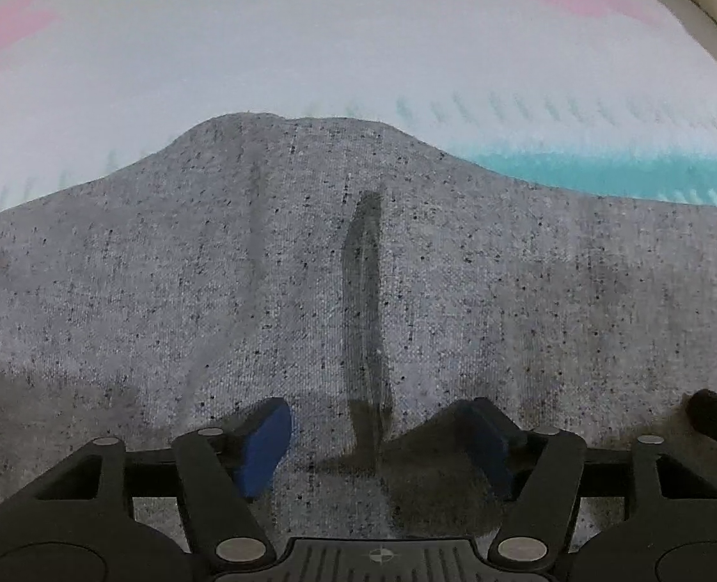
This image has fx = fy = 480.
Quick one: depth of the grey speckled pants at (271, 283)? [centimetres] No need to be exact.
I'd say 16 centimetres.
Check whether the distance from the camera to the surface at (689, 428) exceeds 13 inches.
No.
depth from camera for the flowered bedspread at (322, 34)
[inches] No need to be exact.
It's roughly 11 inches from the lens.
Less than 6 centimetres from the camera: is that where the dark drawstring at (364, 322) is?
No.
